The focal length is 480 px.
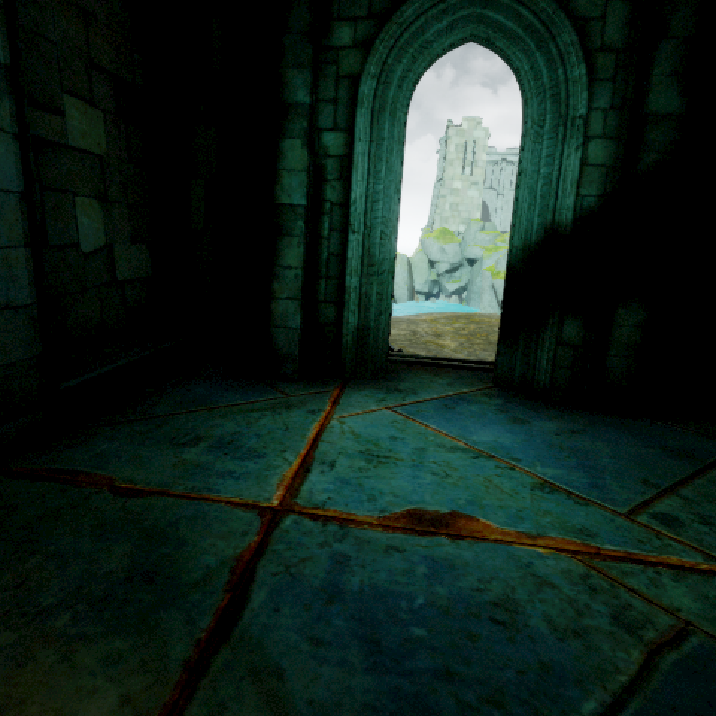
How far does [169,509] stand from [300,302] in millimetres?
2938

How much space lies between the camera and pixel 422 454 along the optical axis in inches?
152

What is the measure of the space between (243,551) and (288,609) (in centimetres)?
46

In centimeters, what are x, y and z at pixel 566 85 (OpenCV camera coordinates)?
(209, -274, 463)

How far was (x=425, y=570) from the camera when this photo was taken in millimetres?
2537

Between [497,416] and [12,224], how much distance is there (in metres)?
4.40

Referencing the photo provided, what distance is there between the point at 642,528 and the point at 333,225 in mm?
3890

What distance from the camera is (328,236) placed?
527 centimetres

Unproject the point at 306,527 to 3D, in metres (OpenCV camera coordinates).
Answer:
(-0.30, 0.96, 2.81)

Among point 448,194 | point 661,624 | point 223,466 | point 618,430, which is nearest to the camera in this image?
point 661,624

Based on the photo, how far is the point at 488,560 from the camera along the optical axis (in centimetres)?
265

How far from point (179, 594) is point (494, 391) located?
416 centimetres

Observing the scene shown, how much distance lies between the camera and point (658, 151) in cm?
460

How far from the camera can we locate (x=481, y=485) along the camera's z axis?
3427mm

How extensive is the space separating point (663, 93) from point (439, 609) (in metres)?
5.01

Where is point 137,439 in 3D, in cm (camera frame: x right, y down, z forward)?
(-171, 62, 374)

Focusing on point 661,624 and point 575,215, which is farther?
point 575,215

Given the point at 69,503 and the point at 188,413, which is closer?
the point at 69,503

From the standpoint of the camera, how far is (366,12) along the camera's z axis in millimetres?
4662

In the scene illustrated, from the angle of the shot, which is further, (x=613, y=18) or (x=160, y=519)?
(x=613, y=18)

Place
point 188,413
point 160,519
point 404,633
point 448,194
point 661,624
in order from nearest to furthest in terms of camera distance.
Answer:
1. point 404,633
2. point 661,624
3. point 160,519
4. point 188,413
5. point 448,194

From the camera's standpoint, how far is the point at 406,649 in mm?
2059

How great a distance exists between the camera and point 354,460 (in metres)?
3.67
